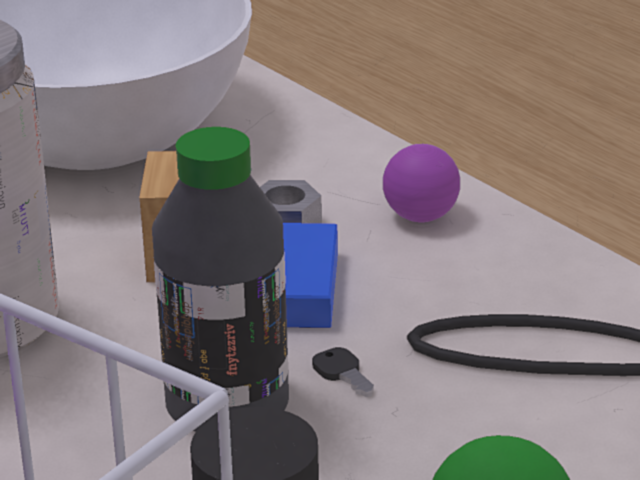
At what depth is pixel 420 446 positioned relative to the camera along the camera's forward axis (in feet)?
2.466

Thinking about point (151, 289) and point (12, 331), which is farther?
point (151, 289)

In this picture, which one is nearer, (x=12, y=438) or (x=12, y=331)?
(x=12, y=331)

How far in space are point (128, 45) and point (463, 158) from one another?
1.299 m

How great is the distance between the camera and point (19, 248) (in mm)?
790

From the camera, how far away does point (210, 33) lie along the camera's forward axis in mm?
1021

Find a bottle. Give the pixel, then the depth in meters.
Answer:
(221, 276), 0.721 meters

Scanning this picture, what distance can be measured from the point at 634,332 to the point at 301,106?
0.960 ft

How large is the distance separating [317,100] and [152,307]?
0.767ft

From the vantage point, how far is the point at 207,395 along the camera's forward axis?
0.612m

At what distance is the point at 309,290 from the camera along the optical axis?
0.826 meters

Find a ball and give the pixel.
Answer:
(421, 183)

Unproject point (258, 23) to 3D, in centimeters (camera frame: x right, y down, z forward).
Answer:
(-9.3, -32.7, 270.0)

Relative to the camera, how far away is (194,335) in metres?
0.737

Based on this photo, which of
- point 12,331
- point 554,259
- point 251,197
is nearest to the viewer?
point 12,331

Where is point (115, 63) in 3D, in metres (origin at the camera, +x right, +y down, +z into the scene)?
(-0.120, -0.103, 1.047)

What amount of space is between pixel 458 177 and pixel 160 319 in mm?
213

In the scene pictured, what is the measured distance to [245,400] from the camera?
0.754 m

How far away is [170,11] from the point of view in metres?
1.041
